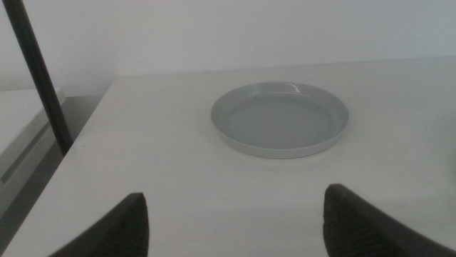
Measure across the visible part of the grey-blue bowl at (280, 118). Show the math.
Actual size ~ 18.3 cm
Edges: (211, 120), (348, 120)
Size in the image = 348 - 211 = 137 px
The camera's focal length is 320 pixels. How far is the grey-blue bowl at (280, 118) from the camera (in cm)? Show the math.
Depth = focal length * actual size / size in the image = 320 * 18.3 / 137 = 42.7 cm
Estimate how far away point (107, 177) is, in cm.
38.0
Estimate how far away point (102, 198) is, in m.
0.350
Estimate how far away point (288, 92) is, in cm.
52.2
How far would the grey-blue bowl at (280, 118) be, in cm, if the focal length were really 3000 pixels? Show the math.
Depth = focal length * actual size / size in the image = 3000 * 18.3 / 137 = 400.7 cm
